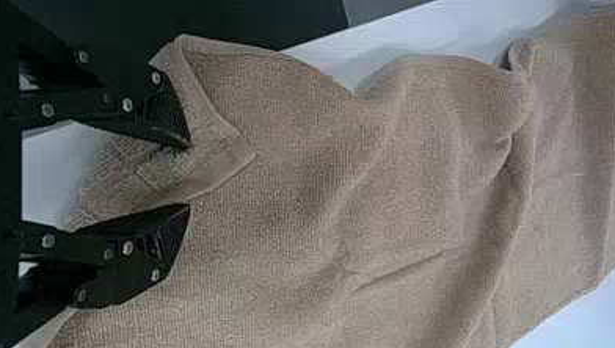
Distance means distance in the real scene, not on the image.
the spot at pixel x=490, y=66 ↔ the spot at pixel x=432, y=41 distance ... 0.063 meters
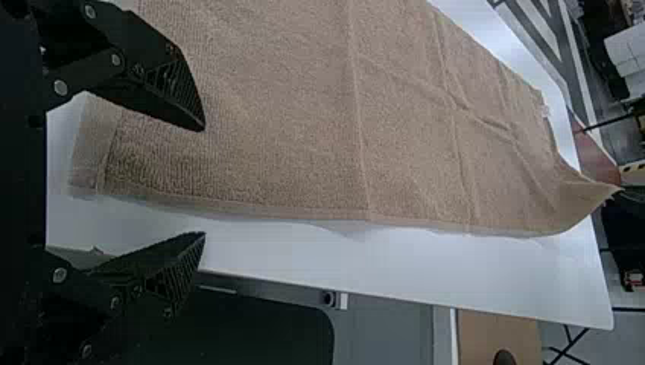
the spot at pixel x=318, y=276 ↔ the spot at pixel x=108, y=184 distance ... 0.146 meters
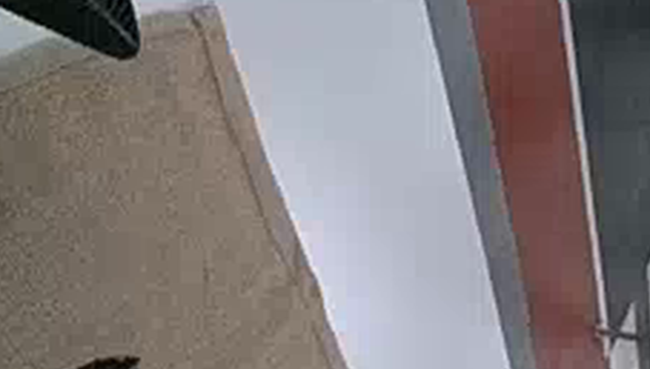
the spot at pixel x=522, y=361 ↔ the spot at pixel x=556, y=227 distance ... 0.660 meters
